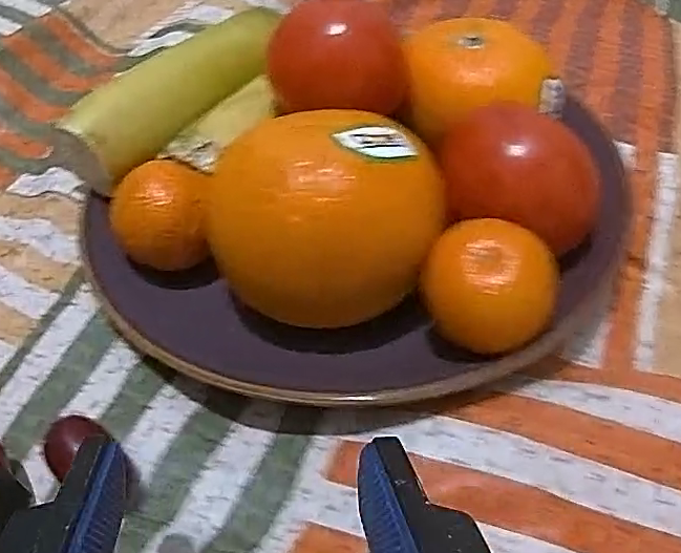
<question>whats closer to the camera point (357,219) or point (674,127)
Answer in JSON.</question>
<answer>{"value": "point (357,219)"}</answer>
<question>Which of these is closer to the viewer: point (656,334) or point (96,534)? Answer in JSON.</question>
<answer>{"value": "point (96,534)"}</answer>
<question>Need depth of point (270,476) from the camera. I need it in centimeters. No need to be exact. Answer in JSON.</question>
<answer>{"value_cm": 17}</answer>
<question>Please compute the straight-line distance between point (644,470) and point (220,476). I need it in centimeters. No need to be exact. Answer in JSON.</question>
<answer>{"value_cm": 12}</answer>
